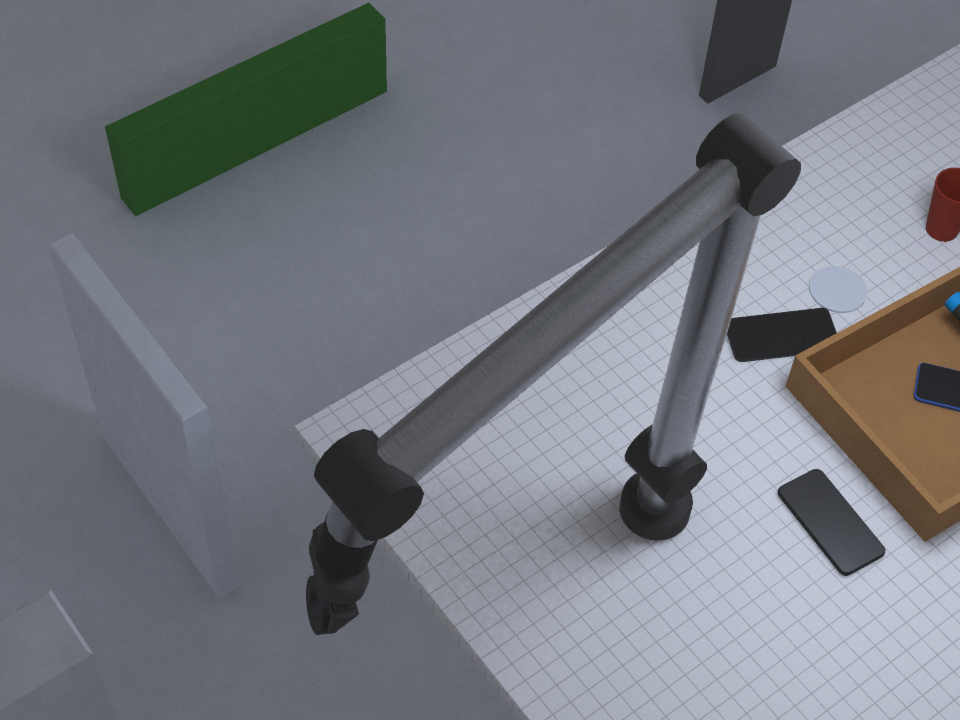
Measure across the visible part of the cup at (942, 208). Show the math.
Real size: about 11.0 cm
Endpoints: (942, 170), (942, 241)
Apparent size = 241 - 170 = 71 px
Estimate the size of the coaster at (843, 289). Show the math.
Real size: about 8.6 cm
Endpoints: (809, 289), (866, 289)
Apparent size = 866 - 809 = 57 px
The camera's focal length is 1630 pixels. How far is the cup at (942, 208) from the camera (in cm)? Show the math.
Depth = focal length * real size / apparent size = 1630 * 11.0 / 71 = 252.5 cm
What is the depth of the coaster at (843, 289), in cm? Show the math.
Depth = focal length * real size / apparent size = 1630 * 8.6 / 57 = 245.9 cm
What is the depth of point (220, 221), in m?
3.701
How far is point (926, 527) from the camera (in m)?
2.182
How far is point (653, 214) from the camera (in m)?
1.637
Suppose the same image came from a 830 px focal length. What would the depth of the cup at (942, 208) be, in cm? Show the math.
Depth = focal length * real size / apparent size = 830 * 11.0 / 71 = 128.6 cm
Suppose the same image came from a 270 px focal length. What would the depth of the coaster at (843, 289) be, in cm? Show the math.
Depth = focal length * real size / apparent size = 270 * 8.6 / 57 = 40.7 cm
